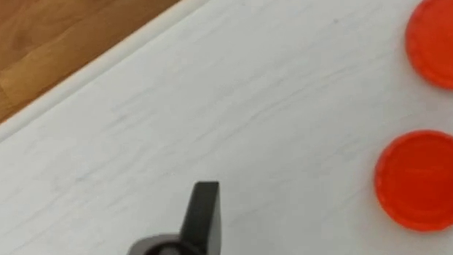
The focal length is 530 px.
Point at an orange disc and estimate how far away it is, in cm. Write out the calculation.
Location: (426, 180)
Endpoints: (426, 130), (426, 231)
Apparent size = 231 - 130 = 101 px
True size: about 3.1 cm
Distance from the camera = focal length * true size / apparent size = 530 * 3.1 / 101 = 16.3 cm
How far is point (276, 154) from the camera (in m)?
0.17
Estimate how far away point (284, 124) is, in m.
0.17
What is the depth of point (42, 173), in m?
0.18
